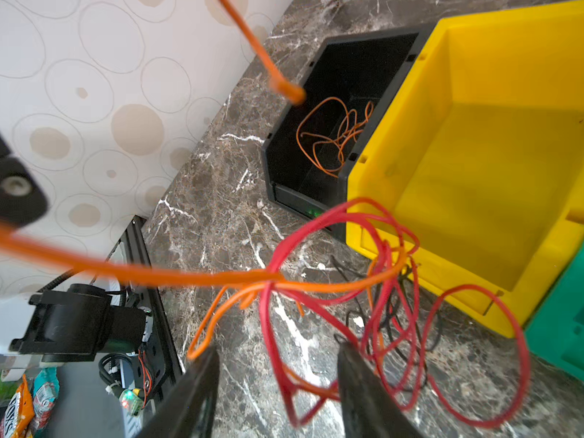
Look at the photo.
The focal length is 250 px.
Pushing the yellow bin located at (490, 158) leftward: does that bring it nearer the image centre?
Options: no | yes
yes

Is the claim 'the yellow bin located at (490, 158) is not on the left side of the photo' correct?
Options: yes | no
yes

